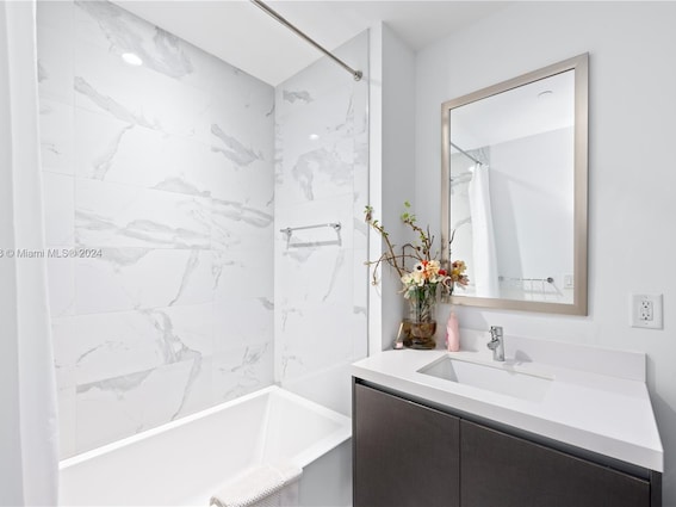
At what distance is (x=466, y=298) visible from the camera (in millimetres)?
1550

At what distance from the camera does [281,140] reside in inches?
82.9

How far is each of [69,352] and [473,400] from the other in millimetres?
1561

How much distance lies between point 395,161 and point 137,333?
149 centimetres

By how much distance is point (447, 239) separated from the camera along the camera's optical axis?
1626 mm

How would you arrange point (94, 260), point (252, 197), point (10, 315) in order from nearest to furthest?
point (10, 315) < point (94, 260) < point (252, 197)

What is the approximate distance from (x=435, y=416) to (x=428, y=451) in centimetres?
13

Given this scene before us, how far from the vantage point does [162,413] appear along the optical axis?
162 cm

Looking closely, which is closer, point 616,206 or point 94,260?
point 616,206

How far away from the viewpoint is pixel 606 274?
4.00 feet

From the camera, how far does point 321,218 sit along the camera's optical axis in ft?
6.11

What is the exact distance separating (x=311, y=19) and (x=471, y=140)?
96 cm

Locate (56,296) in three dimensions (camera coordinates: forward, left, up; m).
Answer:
(1.30, 1.13, -0.17)

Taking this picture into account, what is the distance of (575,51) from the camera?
129 cm

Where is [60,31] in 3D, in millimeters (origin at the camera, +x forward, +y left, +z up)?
(1325, 1133, 905)

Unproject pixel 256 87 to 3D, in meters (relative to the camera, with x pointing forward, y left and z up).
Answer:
(2.05, 0.51, 1.04)

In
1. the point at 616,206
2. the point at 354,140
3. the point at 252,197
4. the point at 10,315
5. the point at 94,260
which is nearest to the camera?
the point at 10,315

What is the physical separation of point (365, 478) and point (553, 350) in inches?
35.8

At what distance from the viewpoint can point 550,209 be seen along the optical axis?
134cm

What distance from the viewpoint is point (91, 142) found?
55.1 inches

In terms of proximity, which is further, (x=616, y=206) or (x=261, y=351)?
(x=261, y=351)

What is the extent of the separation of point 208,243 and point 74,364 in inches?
30.8
